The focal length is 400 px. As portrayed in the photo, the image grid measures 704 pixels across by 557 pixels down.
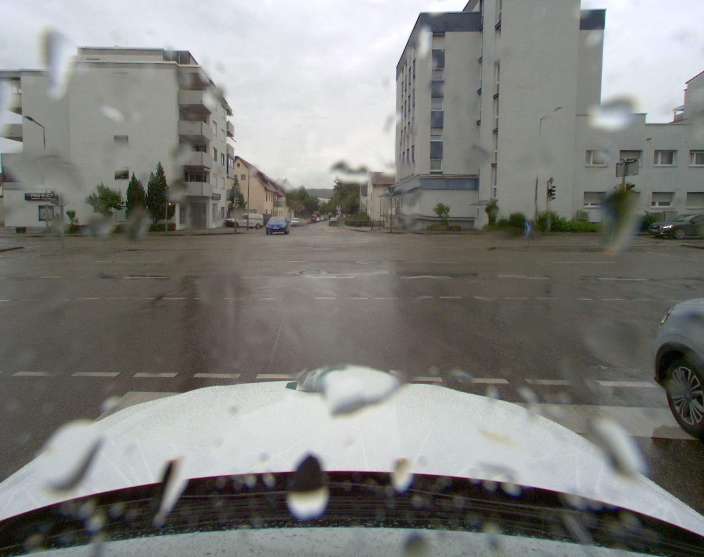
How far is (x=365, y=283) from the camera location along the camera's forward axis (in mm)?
11134

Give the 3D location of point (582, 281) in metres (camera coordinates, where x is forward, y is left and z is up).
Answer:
(11.95, -6.40, 0.00)

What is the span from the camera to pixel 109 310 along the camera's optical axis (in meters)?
7.59

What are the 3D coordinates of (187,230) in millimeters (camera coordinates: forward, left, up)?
(34031, 14781, 4197)

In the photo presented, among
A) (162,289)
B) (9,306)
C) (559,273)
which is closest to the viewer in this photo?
(9,306)

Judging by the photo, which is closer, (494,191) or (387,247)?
(387,247)

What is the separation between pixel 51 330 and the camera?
247 inches

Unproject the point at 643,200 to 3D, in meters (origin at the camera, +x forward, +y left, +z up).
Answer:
(33.42, -22.92, 6.30)

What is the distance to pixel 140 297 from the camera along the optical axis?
889 cm

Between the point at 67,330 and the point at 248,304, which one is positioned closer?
the point at 67,330

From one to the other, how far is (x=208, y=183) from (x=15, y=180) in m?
18.1

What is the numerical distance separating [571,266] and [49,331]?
15487 millimetres

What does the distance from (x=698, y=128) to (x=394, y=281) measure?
35207mm

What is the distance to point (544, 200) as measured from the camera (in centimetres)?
3254

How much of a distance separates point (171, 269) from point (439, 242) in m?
15.4

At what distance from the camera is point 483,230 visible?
31.7 m

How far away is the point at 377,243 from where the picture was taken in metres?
22.6

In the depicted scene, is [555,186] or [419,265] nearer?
[419,265]

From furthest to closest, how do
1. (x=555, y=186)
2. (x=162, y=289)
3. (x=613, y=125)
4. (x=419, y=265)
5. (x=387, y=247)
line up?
(x=613, y=125) → (x=555, y=186) → (x=387, y=247) → (x=419, y=265) → (x=162, y=289)

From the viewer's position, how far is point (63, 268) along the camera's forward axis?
45.3ft

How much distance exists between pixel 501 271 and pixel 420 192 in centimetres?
2472

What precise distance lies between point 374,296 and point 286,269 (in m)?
5.44

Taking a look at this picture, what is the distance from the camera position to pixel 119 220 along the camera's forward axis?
33.3m
